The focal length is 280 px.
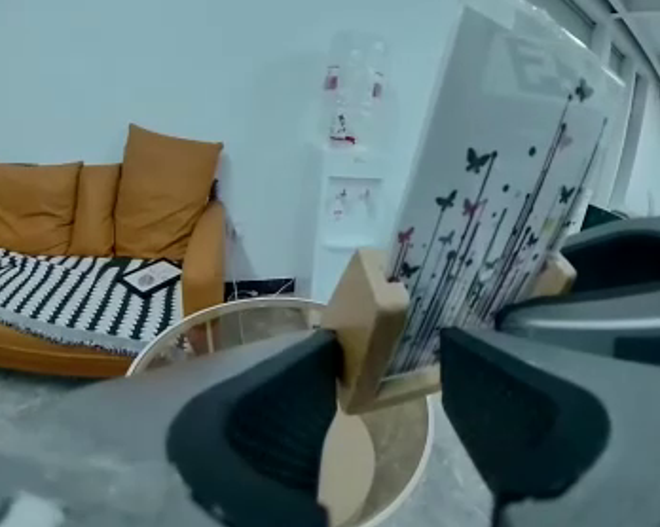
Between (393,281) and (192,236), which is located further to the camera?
(192,236)

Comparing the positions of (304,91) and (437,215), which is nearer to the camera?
(437,215)

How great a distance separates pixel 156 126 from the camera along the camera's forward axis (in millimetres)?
991

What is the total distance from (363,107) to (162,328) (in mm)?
960

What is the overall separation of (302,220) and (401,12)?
113.4 centimetres

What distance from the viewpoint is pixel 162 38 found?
0.826m

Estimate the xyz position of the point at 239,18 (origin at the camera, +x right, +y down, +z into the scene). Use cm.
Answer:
(-40.6, -93.2, 85.7)

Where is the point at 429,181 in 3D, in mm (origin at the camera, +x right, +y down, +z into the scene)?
(26, -21, 69)

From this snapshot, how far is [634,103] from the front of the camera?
200.4 centimetres

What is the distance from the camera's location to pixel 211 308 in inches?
28.51

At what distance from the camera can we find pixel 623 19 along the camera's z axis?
1243 mm

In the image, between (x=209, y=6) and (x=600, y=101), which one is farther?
(x=209, y=6)

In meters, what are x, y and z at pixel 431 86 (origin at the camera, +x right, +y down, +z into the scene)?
(0.505, -0.890, 1.196)

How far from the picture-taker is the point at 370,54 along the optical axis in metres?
0.851

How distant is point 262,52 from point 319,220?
734 mm

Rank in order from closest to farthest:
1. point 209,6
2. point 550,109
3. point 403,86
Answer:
point 550,109 < point 209,6 < point 403,86

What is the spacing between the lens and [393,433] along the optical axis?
1.924ft

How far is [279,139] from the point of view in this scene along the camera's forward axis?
1.153 m

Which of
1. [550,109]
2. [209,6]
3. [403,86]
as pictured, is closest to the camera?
[550,109]

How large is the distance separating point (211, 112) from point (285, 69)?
35.6cm

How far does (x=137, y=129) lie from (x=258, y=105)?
49.3 centimetres

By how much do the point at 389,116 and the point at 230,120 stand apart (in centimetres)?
73.7

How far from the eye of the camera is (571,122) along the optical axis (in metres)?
0.071
